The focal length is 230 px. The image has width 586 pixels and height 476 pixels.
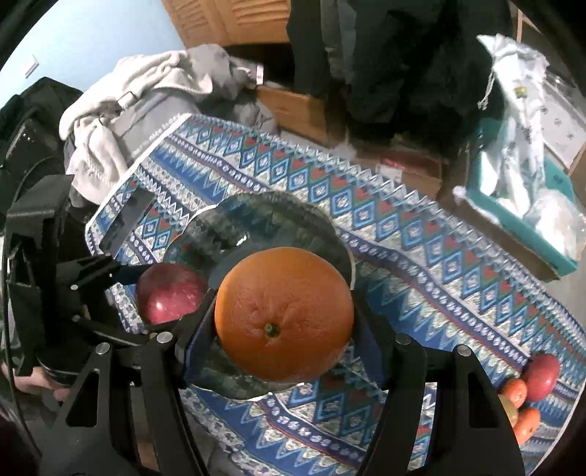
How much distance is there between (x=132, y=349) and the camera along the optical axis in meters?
0.07

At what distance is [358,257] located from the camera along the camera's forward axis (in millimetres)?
256

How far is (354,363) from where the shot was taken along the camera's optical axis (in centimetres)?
19.1

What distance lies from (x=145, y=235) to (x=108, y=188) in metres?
0.21

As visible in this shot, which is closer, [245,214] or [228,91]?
[245,214]

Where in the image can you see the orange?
(284, 318)

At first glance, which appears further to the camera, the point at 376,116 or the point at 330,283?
the point at 376,116

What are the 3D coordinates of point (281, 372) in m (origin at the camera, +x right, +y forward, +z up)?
(-0.001, 0.079, -0.054)

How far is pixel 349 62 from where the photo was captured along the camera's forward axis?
34.2 centimetres

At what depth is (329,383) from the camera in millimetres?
186

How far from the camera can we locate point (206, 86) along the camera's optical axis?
20.15 inches

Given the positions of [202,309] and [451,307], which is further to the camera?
[451,307]

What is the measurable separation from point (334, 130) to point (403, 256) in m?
0.66

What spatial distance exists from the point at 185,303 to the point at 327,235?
153 mm

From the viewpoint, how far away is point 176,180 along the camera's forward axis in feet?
1.27

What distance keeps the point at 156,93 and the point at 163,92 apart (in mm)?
17

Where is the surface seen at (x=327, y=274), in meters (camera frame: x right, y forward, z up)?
(0.018, 0.091, -0.015)

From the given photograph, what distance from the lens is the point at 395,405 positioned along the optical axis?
4.3 cm
